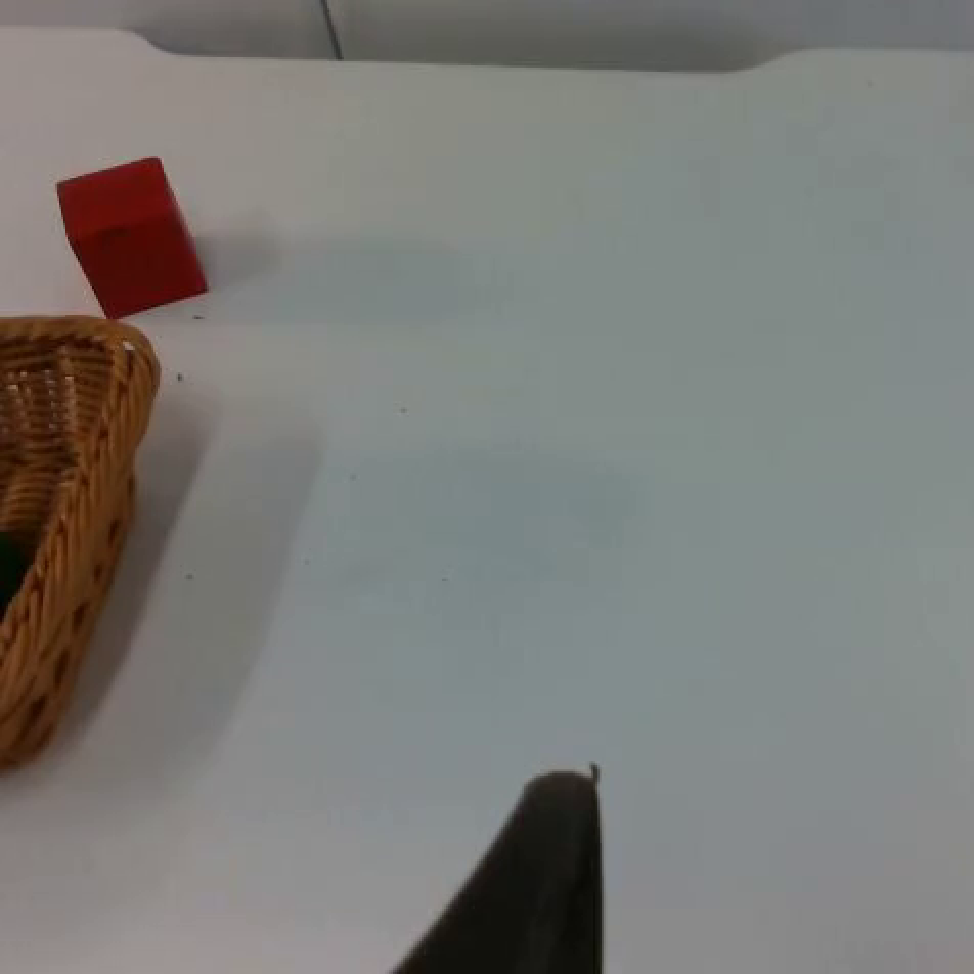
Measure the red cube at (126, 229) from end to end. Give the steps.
True span ≈ 6.7 cm
Edge pixels: (106, 168), (153, 308)
Span in the image = √((153 - 106)² + (308 - 168)²) = 148 px
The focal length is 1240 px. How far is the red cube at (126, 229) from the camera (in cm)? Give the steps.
Distance from the camera = focal length · true span / span in the image = 1240 · 6.7 / 148 = 56.1 cm
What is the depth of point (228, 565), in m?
0.501
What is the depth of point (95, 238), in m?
0.568
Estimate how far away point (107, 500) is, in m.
0.454
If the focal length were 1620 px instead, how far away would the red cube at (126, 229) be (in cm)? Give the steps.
Distance from the camera = focal length · true span / span in the image = 1620 · 6.7 / 148 = 73.3 cm
